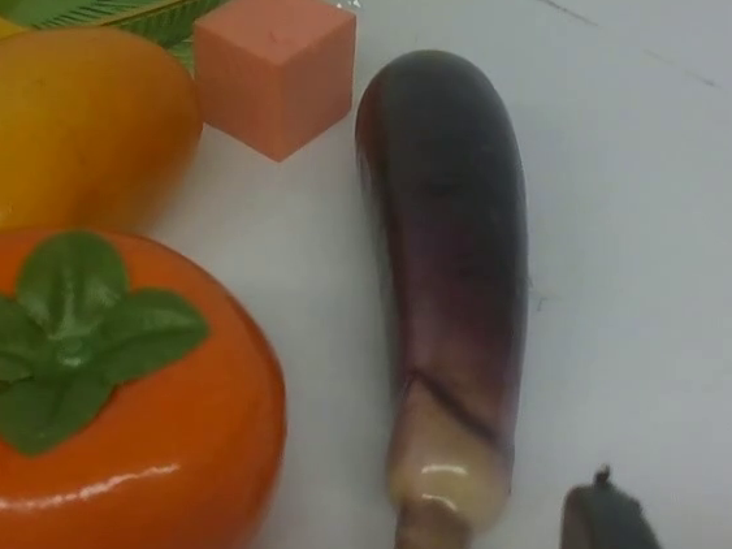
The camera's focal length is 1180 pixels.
Prompt: Estimate depth: pixel column 264, row 251. A rough figure will do. Tell me briefly.
Response: Around 33 cm.

Prompt: How far is the eggplant located at column 446, row 227 from where the picture was taken? A rough figure will do. Tell me briefly.
Response: Somewhere near 28 cm.

Prompt: How far does pixel column 726, row 193 lie from the point of view of this shot? A rough figure will do. Answer in a sentence.
Response: I'd estimate 36 cm.

